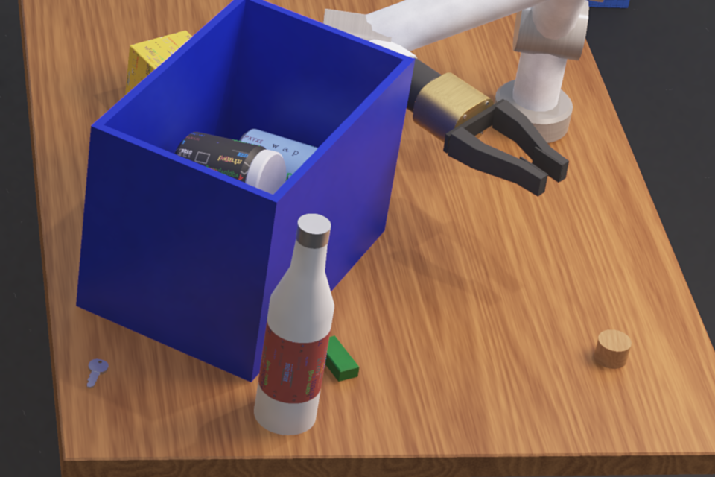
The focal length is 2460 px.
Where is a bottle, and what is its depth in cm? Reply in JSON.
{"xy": [296, 335], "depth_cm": 226.6}
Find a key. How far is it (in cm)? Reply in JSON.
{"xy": [96, 371], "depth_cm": 237.1}
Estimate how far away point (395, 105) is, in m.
2.486
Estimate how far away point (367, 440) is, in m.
2.350
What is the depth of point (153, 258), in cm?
236.9
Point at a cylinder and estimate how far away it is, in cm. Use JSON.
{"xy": [612, 349], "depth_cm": 247.3}
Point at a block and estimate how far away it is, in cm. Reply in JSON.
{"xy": [340, 361], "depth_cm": 241.5}
